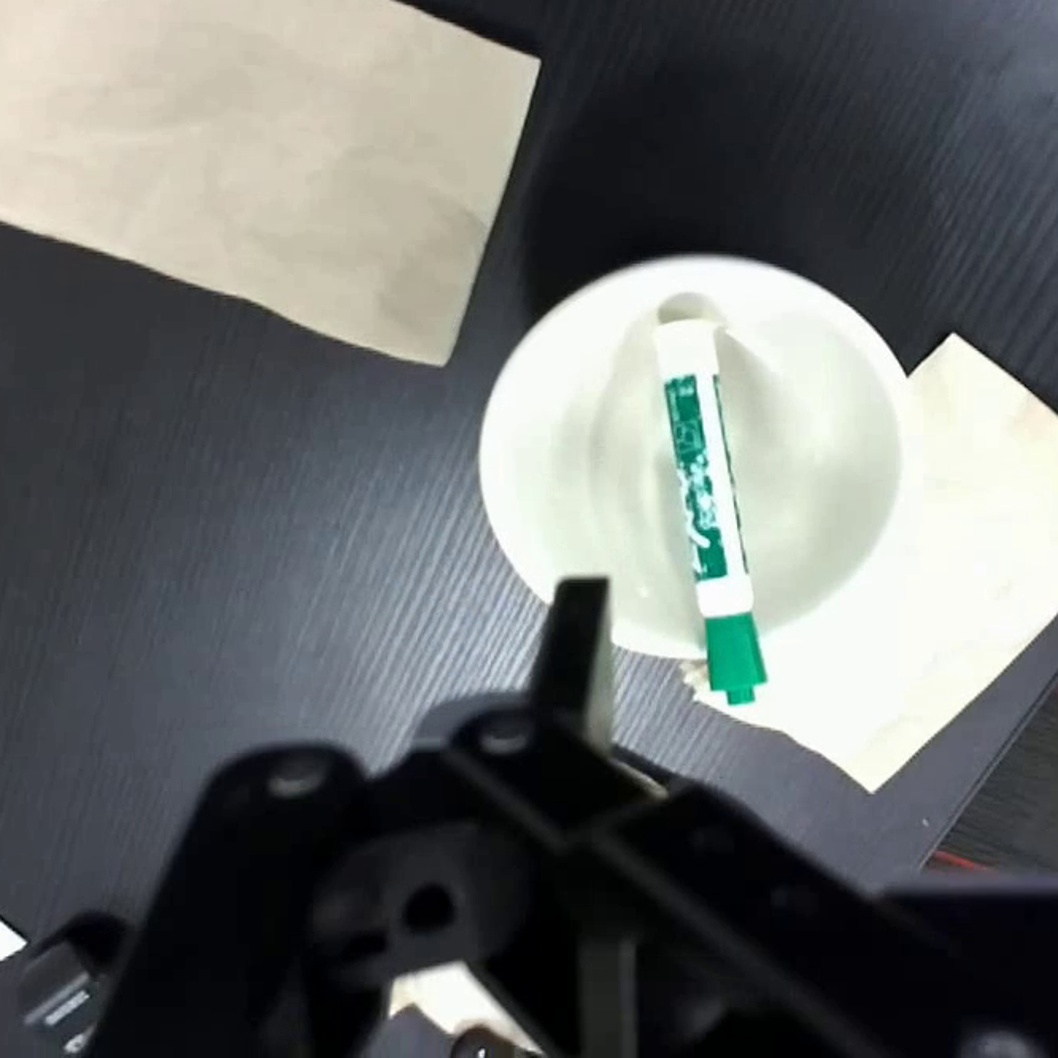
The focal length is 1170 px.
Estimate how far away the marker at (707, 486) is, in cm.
38.1
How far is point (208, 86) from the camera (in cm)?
34.4
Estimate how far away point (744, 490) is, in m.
0.402
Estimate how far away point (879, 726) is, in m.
0.463
